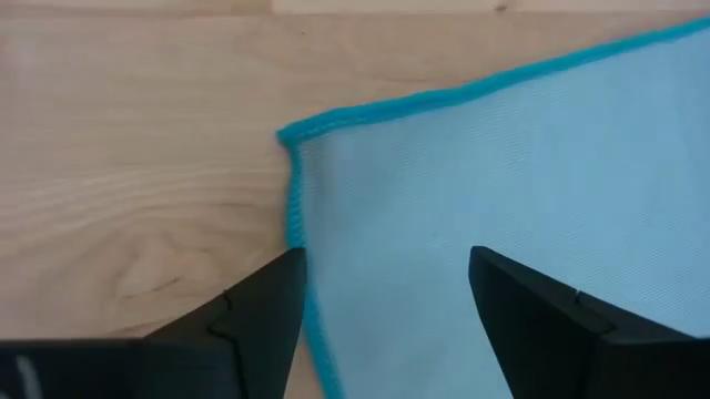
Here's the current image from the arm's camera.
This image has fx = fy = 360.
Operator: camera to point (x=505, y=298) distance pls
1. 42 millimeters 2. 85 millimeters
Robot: 2
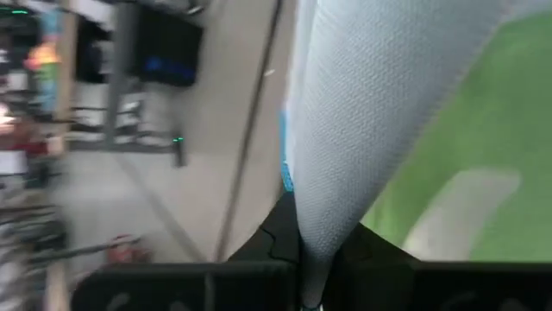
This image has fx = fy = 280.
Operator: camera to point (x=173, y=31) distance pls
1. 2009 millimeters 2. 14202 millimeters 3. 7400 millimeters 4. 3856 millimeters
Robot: 1
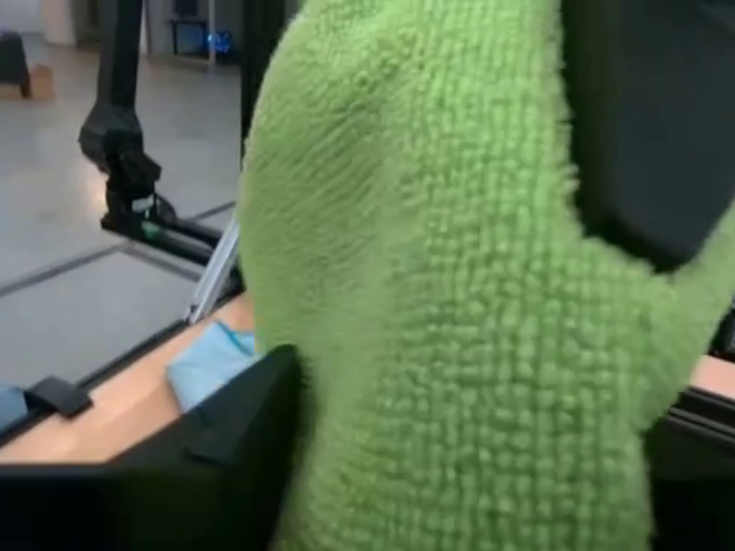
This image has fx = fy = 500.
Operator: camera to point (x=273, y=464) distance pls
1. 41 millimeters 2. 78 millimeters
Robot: 2
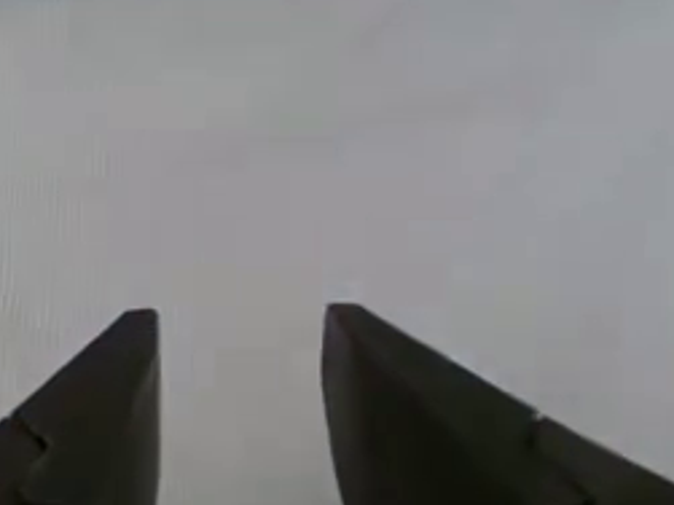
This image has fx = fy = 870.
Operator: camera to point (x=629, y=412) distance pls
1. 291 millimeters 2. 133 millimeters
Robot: 2
